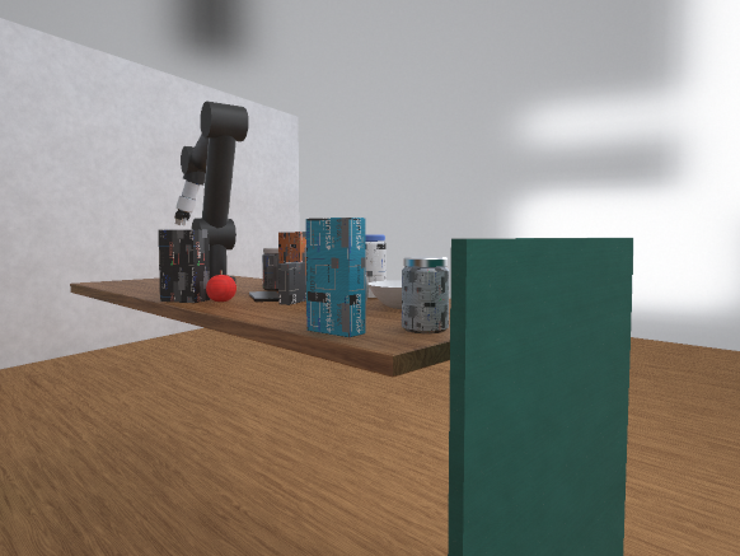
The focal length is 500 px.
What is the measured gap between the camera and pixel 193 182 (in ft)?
5.197

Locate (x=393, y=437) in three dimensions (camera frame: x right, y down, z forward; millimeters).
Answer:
(110, 758, 2422)

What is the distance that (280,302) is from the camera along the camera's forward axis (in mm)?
1090

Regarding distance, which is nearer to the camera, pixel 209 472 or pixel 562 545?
pixel 562 545

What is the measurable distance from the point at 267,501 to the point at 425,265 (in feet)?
4.677

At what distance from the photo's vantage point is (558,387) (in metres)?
0.728

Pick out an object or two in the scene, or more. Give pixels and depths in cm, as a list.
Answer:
- box [291,283]: 108.9 cm
- jar [425,294]: 75.9 cm

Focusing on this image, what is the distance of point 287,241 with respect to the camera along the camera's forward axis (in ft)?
4.218

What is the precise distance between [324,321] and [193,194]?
3.381 ft

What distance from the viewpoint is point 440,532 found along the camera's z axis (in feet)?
5.419

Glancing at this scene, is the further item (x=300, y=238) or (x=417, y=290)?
(x=300, y=238)

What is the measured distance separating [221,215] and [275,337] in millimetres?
626

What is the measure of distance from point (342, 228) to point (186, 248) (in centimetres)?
52.4

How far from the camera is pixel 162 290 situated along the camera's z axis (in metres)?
1.135

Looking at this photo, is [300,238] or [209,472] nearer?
[300,238]

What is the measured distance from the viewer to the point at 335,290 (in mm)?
750

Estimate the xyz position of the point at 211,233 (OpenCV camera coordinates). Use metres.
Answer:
(-0.420, -0.118, 1.322)

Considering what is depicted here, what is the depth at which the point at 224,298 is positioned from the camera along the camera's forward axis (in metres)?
1.112
